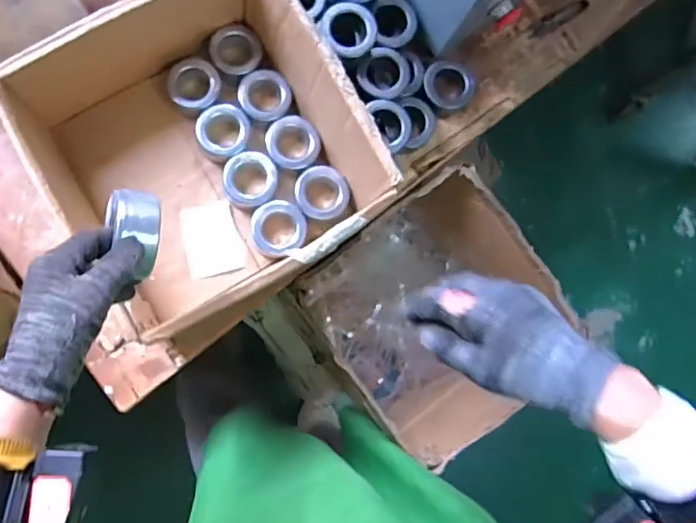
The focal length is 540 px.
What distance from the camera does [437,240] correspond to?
1.004m

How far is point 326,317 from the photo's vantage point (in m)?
0.993

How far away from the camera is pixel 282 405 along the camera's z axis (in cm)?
121.2

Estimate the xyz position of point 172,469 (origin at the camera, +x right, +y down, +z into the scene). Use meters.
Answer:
(-0.392, 0.455, 1.168)

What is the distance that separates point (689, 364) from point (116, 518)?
1.485 meters

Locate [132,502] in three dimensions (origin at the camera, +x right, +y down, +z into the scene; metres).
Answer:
(-0.470, 0.519, 1.140)

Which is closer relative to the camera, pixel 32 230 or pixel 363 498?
pixel 363 498

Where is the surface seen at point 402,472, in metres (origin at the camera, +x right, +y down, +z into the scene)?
(0.059, 0.252, 0.687)

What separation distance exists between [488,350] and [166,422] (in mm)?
975

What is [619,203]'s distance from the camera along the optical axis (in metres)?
1.558

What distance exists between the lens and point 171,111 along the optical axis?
2.181 ft

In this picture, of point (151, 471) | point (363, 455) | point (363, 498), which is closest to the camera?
point (363, 498)

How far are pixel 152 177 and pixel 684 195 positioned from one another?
148.0 cm

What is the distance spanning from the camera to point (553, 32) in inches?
31.57

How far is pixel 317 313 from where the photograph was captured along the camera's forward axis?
1013mm

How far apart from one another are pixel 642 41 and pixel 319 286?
1.013 metres

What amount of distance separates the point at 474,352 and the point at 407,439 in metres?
0.472

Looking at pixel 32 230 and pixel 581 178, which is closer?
pixel 32 230

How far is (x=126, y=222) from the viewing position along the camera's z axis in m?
0.388

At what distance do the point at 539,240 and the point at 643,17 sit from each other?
0.590m

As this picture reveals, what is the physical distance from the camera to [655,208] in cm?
156.9

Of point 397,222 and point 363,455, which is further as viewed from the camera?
point 397,222

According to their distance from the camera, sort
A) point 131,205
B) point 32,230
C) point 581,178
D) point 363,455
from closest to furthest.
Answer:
point 131,205 < point 32,230 < point 363,455 < point 581,178
